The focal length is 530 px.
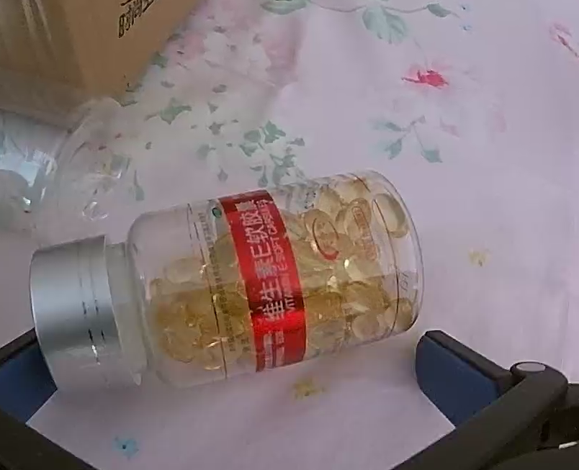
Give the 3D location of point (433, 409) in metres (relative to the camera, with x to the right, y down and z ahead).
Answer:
(0.042, 0.051, 0.147)

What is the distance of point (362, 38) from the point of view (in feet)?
0.740

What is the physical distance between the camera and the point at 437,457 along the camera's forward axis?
66mm

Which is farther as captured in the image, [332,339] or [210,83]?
[210,83]

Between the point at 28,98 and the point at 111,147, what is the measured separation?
0.036 m

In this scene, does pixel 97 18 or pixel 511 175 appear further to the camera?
pixel 511 175

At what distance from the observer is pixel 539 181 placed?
19.3 cm

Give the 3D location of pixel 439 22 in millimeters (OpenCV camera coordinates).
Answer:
(74, -101, 239)

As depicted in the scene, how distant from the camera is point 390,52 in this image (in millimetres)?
223

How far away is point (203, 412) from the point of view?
0.463 ft

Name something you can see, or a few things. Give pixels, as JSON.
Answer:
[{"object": "clear capsule bottle", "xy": [248, 276]}]

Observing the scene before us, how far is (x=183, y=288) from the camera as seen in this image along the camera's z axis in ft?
0.381

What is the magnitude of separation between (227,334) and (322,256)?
0.092 feet

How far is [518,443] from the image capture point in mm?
71

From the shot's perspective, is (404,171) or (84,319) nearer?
(84,319)

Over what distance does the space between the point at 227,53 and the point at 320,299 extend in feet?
0.431

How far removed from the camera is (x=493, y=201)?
7.34 inches

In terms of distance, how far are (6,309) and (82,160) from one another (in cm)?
5.7
